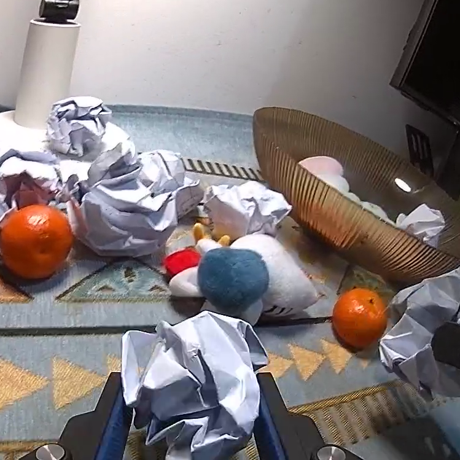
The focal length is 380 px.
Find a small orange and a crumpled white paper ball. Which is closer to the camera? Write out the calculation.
Small orange: pixel (358, 317), depth ≈ 22.1 cm
Crumpled white paper ball: pixel (200, 386), depth ≈ 10.2 cm
Depths: 10.2 < 22.1
Closer to the camera: crumpled white paper ball
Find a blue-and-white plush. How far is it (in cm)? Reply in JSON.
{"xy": [246, 276], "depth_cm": 19.5}
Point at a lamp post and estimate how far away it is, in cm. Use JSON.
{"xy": [56, 48], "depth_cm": 26.0}
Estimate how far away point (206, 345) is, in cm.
10.8
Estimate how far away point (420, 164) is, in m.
0.481
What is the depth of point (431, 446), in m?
0.188
